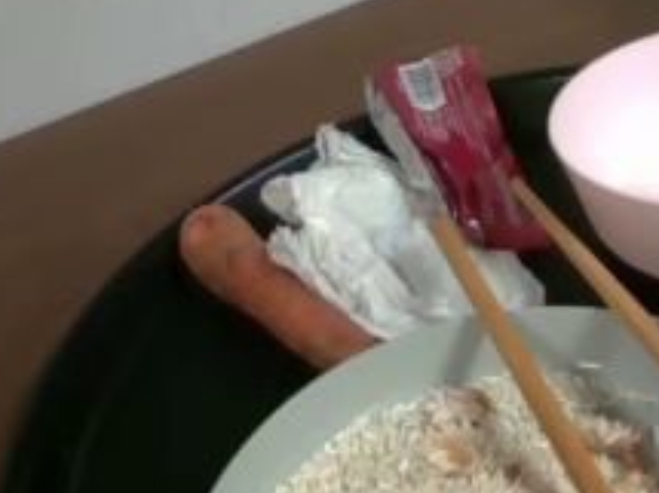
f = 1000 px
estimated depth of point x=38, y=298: 459 millimetres
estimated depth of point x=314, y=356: 356 millimetres
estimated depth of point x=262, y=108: 558 millimetres
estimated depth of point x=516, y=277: 370 millimetres
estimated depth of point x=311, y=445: 320 millimetres
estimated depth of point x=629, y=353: 317 millimetres
